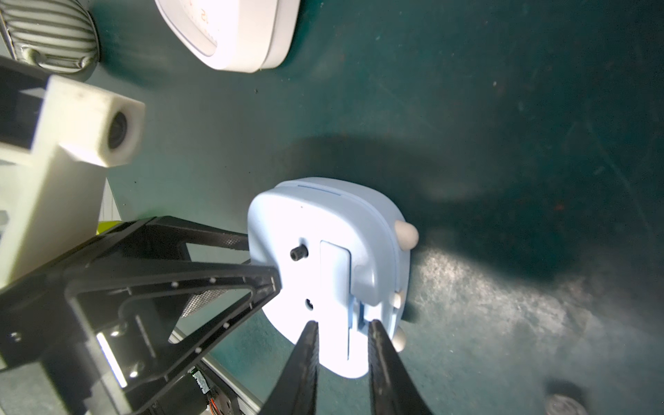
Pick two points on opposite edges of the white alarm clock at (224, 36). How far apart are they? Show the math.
Physical size ≈ 6.4 cm
Opposite edges: (177, 36), (292, 36)
Size in the image = 292 − 177 = 115 px
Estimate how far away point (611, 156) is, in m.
0.076
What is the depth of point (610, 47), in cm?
7.1
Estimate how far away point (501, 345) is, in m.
0.110
